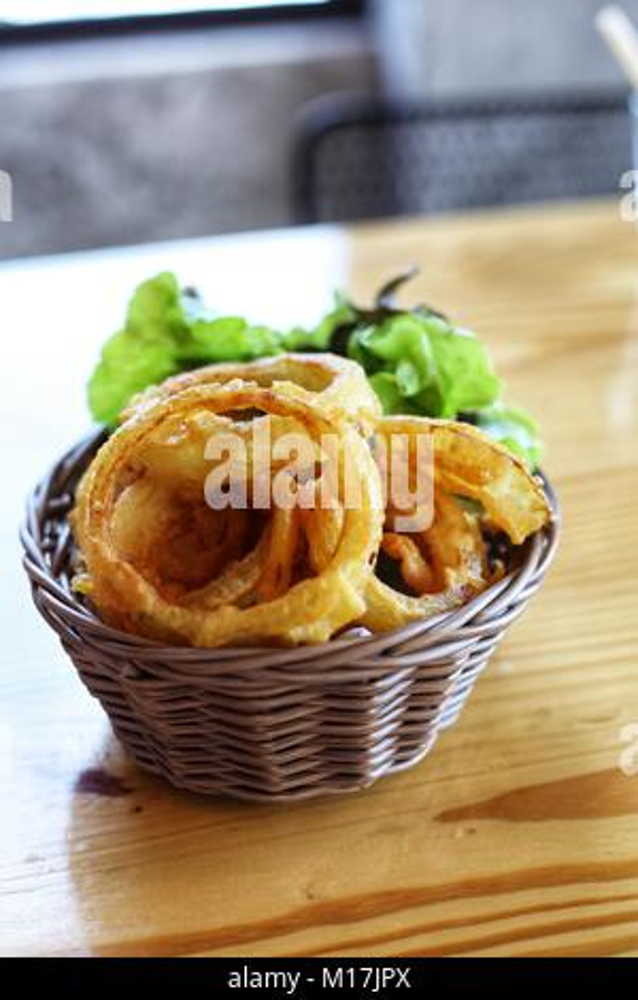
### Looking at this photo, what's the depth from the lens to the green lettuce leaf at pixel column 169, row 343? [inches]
About 28.2 inches

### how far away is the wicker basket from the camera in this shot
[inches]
About 21.7 inches

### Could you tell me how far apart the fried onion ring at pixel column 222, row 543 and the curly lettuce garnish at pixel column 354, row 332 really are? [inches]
About 6.1 inches

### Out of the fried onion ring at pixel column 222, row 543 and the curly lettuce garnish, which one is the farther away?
The curly lettuce garnish

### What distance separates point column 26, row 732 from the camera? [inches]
About 25.4 inches

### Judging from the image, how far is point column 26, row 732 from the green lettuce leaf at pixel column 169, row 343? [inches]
About 6.3 inches

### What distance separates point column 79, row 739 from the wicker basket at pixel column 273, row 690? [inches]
About 4.5 inches

